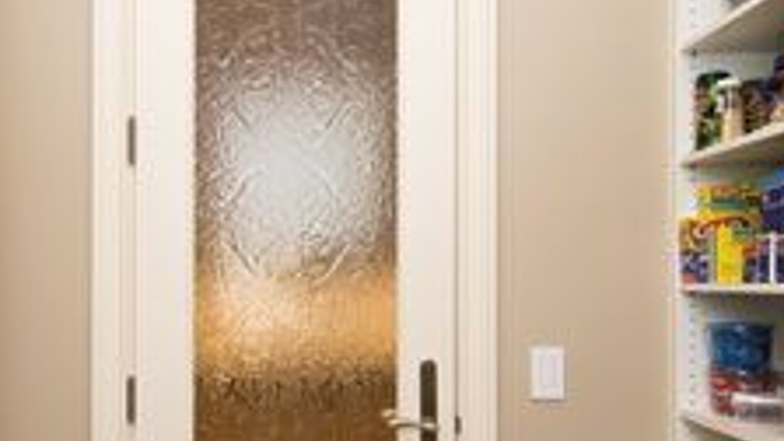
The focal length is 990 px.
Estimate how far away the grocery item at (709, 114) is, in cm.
214.5
